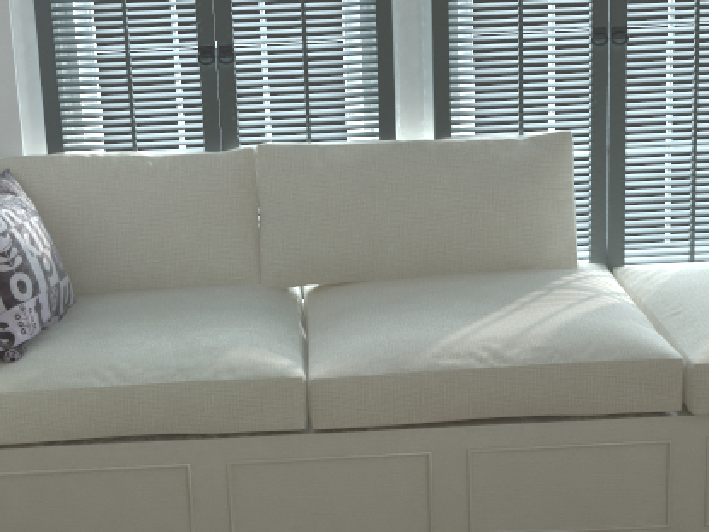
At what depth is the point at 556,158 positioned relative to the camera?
3.70 m

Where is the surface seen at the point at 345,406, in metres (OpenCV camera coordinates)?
(-0.02, 0.29, 3.12)

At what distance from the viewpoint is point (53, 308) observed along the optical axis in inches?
134

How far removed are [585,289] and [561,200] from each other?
0.92 feet

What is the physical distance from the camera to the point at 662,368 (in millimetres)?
3137

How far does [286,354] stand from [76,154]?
85cm

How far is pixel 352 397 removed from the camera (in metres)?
3.11

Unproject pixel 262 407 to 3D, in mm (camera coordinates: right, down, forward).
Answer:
(-190, 292, 3114)

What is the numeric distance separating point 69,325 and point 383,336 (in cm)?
72

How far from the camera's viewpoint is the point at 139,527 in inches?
125

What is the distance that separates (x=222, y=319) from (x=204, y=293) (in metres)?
0.22

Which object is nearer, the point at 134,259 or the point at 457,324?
the point at 457,324

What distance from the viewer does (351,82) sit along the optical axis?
150 inches

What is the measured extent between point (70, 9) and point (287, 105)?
573 millimetres

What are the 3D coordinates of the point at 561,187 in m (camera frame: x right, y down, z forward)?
(0.50, -0.19, 3.70)

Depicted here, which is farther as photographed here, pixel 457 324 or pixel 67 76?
pixel 67 76

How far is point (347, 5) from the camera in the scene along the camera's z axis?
3.66 metres

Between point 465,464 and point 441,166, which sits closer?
point 465,464

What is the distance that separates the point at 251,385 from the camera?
10.2 ft

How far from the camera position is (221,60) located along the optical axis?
3669mm

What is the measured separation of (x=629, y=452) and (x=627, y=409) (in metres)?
0.10
